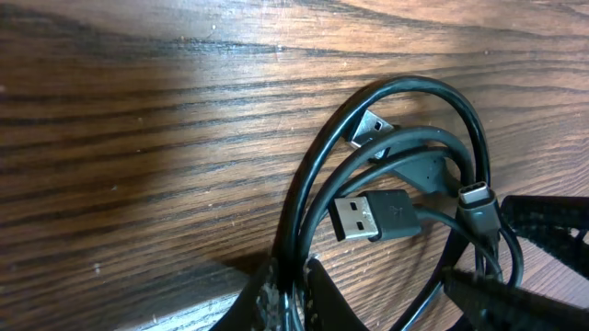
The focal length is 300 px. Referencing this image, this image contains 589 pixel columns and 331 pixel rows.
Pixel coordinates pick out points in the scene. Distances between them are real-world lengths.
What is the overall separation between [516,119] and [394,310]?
0.355ft

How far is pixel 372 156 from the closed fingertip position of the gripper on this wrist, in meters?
0.045

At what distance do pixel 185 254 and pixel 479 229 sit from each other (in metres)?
0.110

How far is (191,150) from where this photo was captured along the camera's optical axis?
75 millimetres

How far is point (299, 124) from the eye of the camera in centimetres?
8.7

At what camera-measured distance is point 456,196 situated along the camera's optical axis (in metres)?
0.126

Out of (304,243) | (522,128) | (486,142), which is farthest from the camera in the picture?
(522,128)

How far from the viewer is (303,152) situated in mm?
90

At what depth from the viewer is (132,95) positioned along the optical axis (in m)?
0.066

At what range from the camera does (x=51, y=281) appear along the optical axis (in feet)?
0.223

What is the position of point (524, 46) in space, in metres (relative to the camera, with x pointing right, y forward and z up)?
(0.099, 0.128, 0.052)

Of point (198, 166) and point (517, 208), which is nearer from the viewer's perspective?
point (198, 166)

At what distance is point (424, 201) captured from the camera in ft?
0.404

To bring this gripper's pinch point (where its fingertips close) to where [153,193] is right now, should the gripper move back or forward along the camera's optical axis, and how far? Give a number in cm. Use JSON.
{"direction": "back", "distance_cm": 2.2}

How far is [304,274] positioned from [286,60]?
0.064 m

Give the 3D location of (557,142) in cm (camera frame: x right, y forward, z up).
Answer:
(15.0, 16.9, 1.4)

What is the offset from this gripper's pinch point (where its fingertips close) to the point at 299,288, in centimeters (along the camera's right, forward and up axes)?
(0.2, 0.1, -0.6)

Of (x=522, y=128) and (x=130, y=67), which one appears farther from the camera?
(x=522, y=128)

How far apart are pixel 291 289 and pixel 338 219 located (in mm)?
29

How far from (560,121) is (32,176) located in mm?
227

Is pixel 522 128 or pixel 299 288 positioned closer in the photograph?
pixel 299 288

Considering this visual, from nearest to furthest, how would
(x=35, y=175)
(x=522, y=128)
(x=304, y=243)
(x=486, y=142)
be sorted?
(x=35, y=175)
(x=304, y=243)
(x=486, y=142)
(x=522, y=128)

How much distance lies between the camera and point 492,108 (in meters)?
0.130

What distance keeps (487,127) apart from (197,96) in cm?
12.5

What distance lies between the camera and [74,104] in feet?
0.200

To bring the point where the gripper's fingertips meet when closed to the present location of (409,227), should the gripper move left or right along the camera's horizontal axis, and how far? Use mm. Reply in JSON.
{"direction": "right", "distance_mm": 37}

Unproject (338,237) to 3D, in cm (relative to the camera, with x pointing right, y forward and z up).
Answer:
(1.3, 8.9, -2.1)
